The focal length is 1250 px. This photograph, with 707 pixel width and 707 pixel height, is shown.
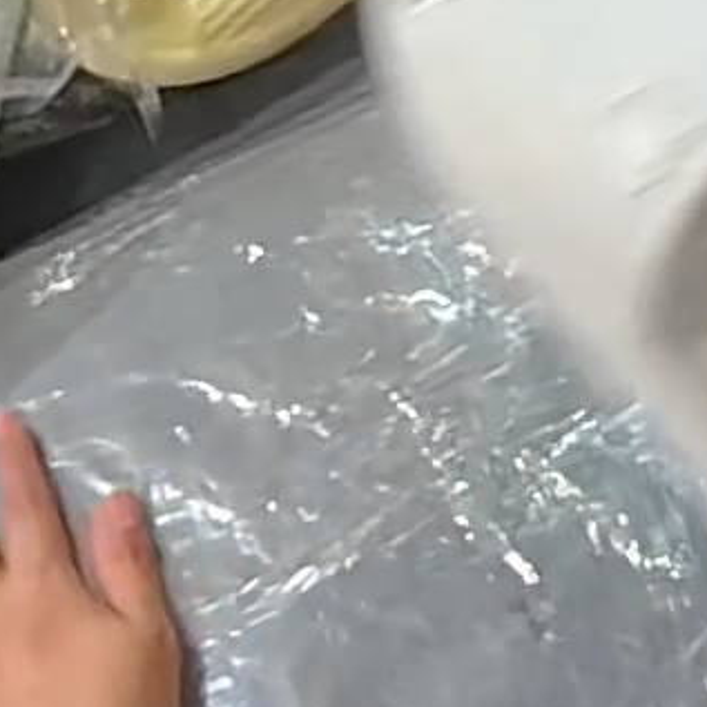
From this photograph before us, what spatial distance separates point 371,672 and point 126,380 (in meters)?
0.146

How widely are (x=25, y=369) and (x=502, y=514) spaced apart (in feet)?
0.618

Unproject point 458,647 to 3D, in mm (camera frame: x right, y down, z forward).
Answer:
(36, 99, 422)

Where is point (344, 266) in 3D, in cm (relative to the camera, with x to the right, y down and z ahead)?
(-0.3, -3.4, 48.9)

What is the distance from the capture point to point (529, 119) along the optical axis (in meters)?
0.301

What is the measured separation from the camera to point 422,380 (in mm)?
465

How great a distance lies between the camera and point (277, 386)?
0.474 metres

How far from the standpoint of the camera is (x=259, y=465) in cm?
46.1

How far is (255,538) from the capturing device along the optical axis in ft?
1.470

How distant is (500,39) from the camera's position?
0.306 metres

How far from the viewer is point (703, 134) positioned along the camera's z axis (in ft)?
0.912

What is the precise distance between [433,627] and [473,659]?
0.017m

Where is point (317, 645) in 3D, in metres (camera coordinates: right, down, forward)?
(-0.011, 0.099, 0.428)

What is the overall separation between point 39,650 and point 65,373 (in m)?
0.115

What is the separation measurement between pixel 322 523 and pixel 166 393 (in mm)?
80

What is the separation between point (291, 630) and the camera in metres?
0.432

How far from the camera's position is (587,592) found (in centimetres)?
42.1

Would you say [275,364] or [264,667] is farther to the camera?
[275,364]

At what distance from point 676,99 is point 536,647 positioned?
0.205m
